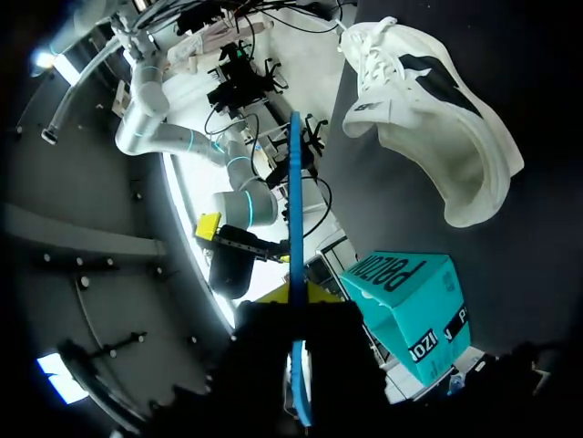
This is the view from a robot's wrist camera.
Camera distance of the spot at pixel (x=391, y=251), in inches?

20.6 in.

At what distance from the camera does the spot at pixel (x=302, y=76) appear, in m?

1.835 m.

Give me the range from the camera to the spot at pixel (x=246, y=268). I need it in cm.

27.6 cm.

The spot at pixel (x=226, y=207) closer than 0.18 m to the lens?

Nope.

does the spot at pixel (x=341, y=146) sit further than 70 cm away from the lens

Nope.

